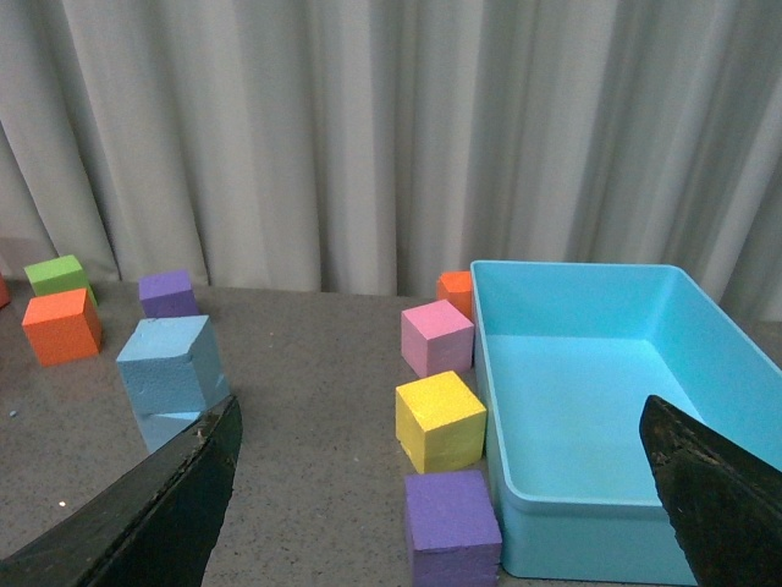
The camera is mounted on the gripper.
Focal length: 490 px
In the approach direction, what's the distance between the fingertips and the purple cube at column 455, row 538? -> 116 mm
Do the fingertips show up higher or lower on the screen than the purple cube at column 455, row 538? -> Higher
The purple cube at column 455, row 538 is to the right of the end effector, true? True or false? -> True
